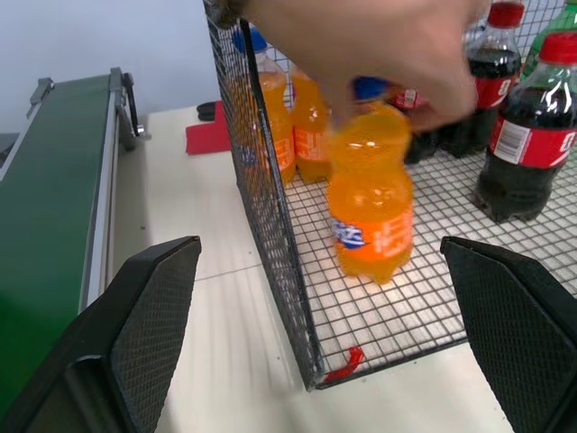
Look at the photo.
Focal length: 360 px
Q: How far does the camera sit from the bottle at pixel (370, 208)? Report lengths in m.
A: 0.237m.
